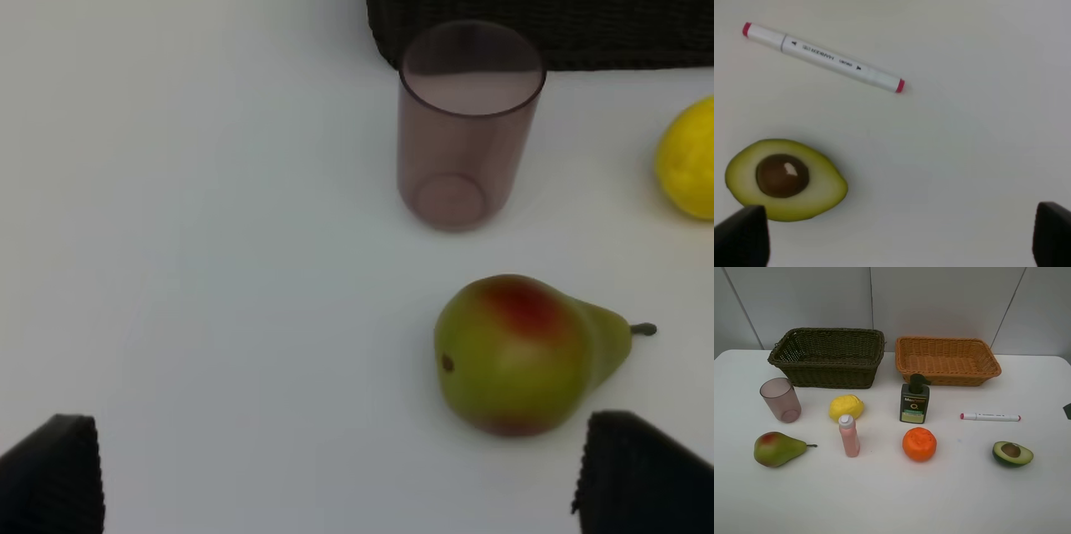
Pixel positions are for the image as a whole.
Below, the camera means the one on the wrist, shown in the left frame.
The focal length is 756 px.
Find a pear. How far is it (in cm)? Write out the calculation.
Pixel: (521, 355)
Edge pixels: (436, 323), (592, 390)
Size in pixels = sqrt((592 - 436)**2 + (390 - 323)**2) = 170 px
Actual size ~ 6.2 cm
Distance = focal length * actual size / size in pixels = 756 * 6.2 / 170 = 27.6 cm
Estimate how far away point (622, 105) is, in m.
0.416
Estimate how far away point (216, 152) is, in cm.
40.4
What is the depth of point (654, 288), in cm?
35.2
